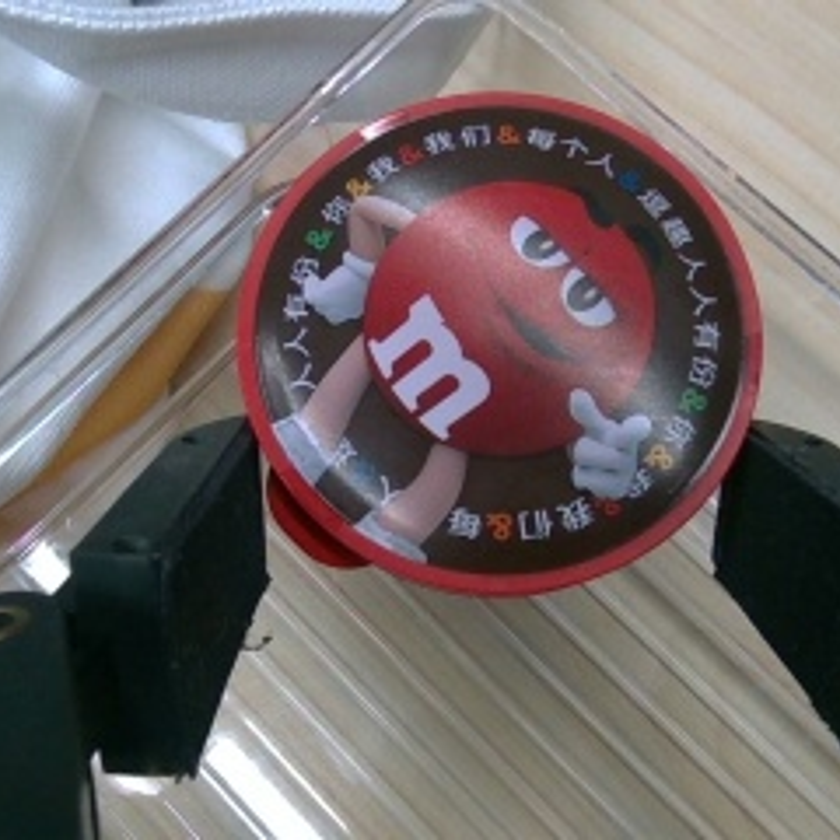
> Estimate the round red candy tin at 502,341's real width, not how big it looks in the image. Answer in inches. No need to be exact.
About 2 inches.
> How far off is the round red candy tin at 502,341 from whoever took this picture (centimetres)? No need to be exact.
About 8 centimetres.
